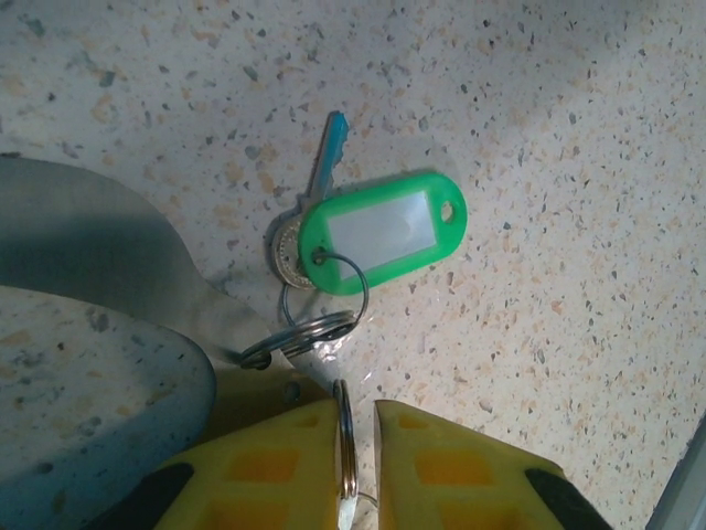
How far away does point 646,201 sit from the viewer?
161 millimetres

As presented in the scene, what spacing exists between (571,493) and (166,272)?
7.5cm

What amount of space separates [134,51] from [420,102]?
0.07 metres

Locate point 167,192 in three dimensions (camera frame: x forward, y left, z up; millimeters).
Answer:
(80, 35, 13)

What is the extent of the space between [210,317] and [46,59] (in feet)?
0.17

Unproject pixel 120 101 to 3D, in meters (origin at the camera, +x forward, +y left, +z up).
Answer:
(0.075, 0.041, 0.029)

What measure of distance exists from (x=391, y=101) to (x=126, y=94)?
0.06 m

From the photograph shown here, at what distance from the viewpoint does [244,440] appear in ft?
0.24

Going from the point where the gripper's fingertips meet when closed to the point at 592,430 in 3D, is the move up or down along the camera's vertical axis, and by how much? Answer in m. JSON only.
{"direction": "down", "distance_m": 0.024}

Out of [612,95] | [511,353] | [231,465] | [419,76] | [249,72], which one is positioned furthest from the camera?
[612,95]

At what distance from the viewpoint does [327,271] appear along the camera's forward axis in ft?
0.31

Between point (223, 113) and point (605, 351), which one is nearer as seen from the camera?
point (223, 113)

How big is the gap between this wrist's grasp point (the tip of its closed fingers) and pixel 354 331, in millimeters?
20

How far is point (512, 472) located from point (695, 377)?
0.18m

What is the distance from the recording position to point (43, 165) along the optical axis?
2.77 inches

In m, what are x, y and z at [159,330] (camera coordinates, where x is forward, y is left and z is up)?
(0.080, 0.036, -0.012)

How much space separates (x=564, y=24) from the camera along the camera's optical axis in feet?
0.44

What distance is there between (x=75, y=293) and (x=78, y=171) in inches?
0.82

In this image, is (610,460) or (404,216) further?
(610,460)

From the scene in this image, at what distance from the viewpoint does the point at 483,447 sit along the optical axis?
69 mm

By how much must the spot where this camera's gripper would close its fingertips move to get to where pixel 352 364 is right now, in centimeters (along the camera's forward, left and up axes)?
(0.8, 0.1, 1.1)

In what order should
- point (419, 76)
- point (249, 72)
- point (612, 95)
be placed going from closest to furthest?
point (249, 72)
point (419, 76)
point (612, 95)

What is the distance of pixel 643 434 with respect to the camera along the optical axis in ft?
0.54

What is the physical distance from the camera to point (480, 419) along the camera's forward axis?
122 mm

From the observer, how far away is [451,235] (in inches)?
4.38

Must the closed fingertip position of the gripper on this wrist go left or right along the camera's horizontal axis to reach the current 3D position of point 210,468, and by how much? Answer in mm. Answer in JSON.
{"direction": "left", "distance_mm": 23}

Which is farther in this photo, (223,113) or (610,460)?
(610,460)
